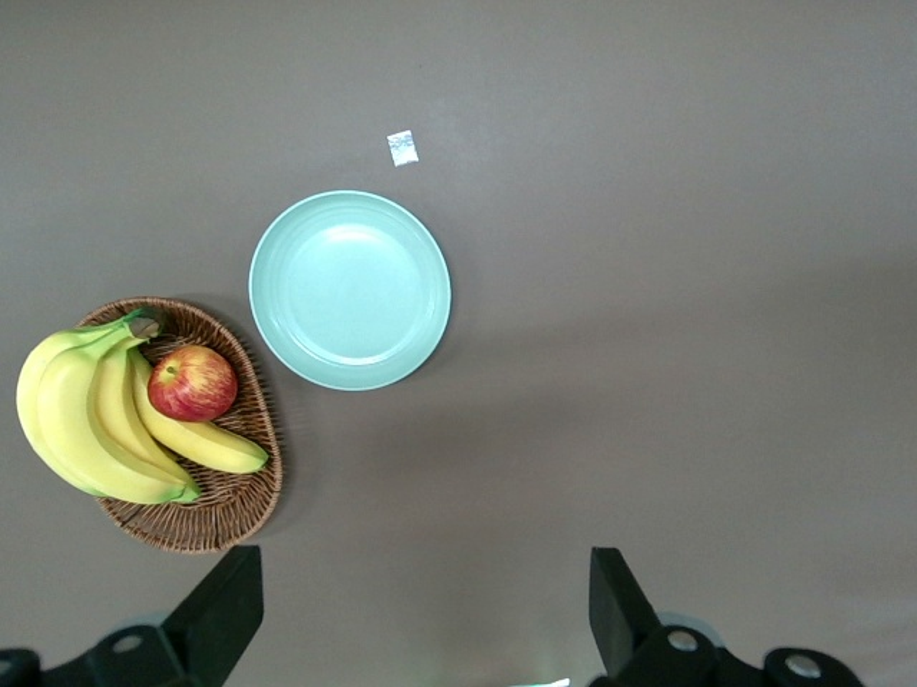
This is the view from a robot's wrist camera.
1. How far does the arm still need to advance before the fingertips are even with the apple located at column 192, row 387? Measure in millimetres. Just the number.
349
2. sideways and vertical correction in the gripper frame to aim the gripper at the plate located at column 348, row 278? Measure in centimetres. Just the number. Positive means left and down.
(10.7, -9.9)
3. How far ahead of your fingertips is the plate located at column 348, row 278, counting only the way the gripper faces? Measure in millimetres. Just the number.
411
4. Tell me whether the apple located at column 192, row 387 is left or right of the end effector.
left
